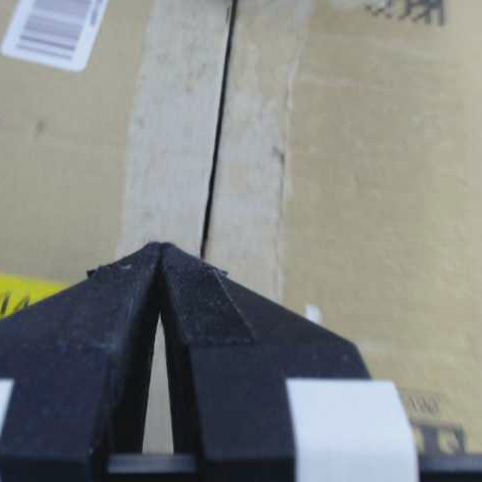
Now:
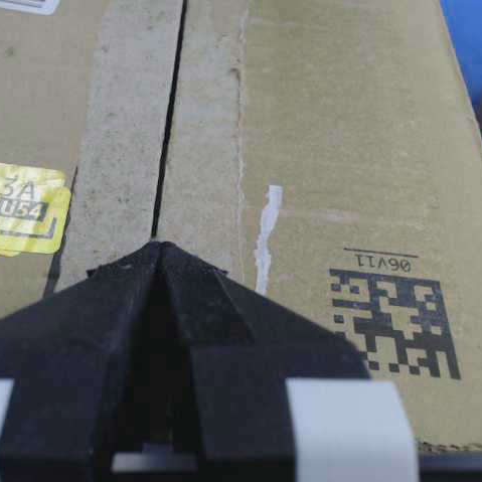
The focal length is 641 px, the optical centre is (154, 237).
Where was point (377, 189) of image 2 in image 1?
[417, 314]
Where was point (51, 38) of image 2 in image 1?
[85, 105]
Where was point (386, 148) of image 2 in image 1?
[432, 258]
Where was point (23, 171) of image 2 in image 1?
hidden
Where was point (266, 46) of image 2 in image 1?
[314, 115]
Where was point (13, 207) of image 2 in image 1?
hidden
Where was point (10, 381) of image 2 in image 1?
on the gripper
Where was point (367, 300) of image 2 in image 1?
hidden
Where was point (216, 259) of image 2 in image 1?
hidden
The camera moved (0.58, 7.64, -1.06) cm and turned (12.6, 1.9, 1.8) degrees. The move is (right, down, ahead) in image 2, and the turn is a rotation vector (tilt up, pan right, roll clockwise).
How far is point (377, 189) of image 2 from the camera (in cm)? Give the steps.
Match in image 1: (417, 314)
Lens distortion: small
Corrected for the turn = (417, 314) rotated by (-12.6, -1.9, -1.8) degrees = (410, 453)
Disparity in y = 453 - 189 = 264 px
Pixels from centre = 453 - 237 = 216 px
Depth = (focal length · move down - pixels from centre · move ahead) / disparity = (641 · 7.64 - 216 · (-1.06)) / 264 = (4897.24 - (-228.96)) / 264 = 5126.2 / 264 = 19.4 cm
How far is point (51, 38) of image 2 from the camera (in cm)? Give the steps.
Match in image 1: (85, 105)
Lens distortion: small
Corrected for the turn = (85, 105) rotated by (-12.6, -1.9, -1.8) degrees = (63, 250)
Disparity in y = 250 - 38 = 212 px
Pixels from centre = 250 - 237 = 13 px
Depth = (focal length · move down - pixels from centre · move ahead) / disparity = (641 · 7.64 - 13 · (-1.06)) / 212 = (4897.24 - (-13.78)) / 212 = 4911.02 / 212 = 23.2 cm
